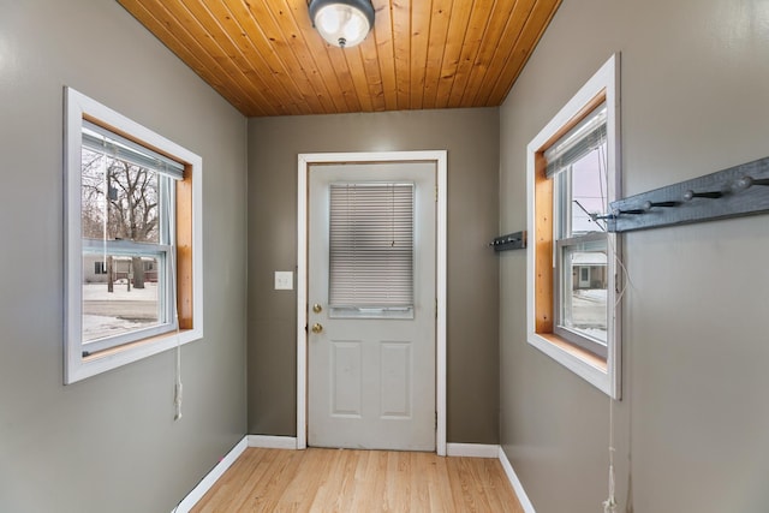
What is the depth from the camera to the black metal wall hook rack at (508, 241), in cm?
213.9
